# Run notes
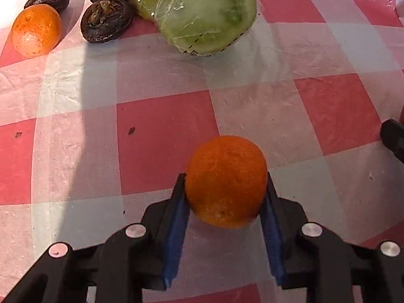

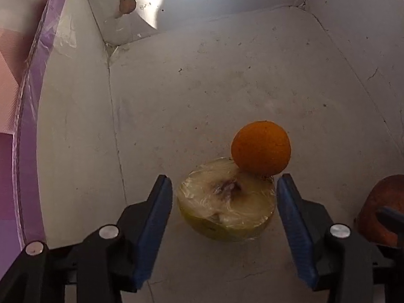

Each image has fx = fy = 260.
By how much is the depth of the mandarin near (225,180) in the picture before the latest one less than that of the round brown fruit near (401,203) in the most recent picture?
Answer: 1.4 inches
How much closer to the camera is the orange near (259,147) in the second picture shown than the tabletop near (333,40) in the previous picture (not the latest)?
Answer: 1.8 inches
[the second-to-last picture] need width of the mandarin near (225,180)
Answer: 1.3 inches
